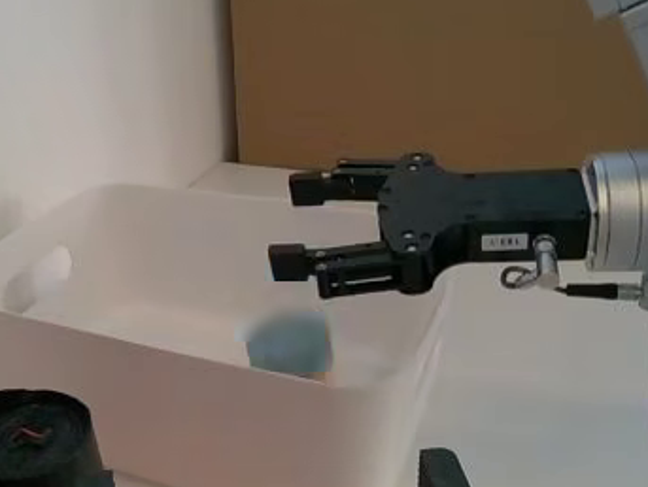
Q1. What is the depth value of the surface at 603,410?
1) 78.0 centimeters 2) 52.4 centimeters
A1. 2)

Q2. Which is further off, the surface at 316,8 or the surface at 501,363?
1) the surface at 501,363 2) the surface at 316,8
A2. 2)

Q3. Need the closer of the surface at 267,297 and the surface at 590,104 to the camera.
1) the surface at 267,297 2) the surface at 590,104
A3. 1)

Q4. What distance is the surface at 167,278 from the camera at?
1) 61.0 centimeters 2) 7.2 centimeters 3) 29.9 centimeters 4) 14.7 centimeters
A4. 1)

